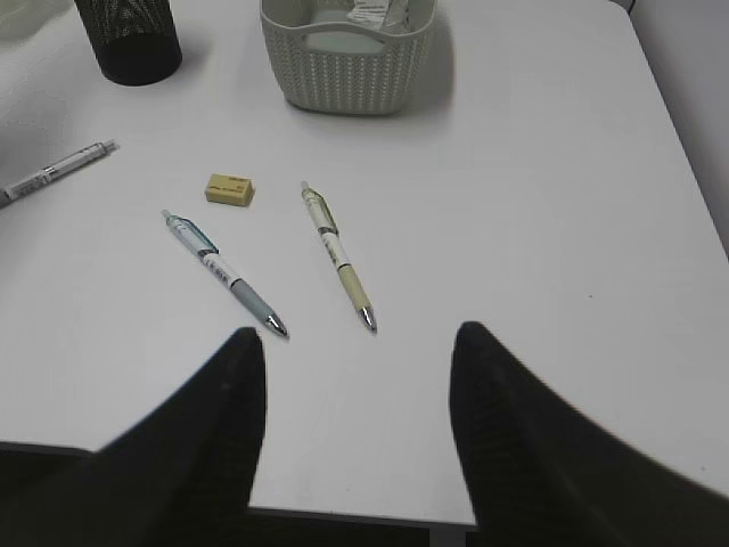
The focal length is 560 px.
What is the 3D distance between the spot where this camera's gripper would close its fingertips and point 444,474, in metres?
0.232

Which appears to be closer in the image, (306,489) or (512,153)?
(306,489)

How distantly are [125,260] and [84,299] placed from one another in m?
0.039

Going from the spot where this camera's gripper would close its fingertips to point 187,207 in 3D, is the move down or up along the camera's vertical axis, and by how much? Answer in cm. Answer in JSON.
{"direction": "up", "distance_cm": 6.1}

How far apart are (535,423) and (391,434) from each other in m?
0.270

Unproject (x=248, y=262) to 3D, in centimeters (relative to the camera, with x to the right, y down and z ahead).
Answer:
(-8.7, 0.7, 41.0)

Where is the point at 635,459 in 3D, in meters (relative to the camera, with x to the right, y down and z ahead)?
(0.034, 0.026, 0.072)

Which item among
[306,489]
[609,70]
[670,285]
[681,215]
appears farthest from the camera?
[609,70]

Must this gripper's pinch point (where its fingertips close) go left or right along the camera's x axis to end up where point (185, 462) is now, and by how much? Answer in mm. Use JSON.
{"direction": "left", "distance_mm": 22}

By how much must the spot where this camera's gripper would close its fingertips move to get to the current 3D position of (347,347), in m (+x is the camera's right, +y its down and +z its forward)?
(-0.011, 0.037, 0.250)

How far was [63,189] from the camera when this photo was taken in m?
0.447

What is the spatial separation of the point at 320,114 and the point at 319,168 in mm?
70

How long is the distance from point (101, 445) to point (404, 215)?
0.260 meters

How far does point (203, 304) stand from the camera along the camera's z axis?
38.7 cm

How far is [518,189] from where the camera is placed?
468 millimetres

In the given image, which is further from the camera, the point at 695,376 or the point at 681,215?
the point at 681,215

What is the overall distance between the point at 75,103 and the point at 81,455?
0.328 metres

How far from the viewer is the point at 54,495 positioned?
0.213ft

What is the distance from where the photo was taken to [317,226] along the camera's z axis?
0.430m

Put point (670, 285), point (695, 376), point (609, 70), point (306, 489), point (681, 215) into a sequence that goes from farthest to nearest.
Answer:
point (609, 70)
point (681, 215)
point (670, 285)
point (695, 376)
point (306, 489)

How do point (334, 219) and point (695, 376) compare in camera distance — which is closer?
point (695, 376)

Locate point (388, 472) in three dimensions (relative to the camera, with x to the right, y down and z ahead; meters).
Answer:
(0.013, 0.126, 0.324)

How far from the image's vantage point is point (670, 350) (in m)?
0.381

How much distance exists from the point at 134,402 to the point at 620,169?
0.423 metres

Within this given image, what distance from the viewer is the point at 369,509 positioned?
1.021 feet

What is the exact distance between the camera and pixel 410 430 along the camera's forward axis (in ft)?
1.112

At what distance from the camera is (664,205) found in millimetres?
464
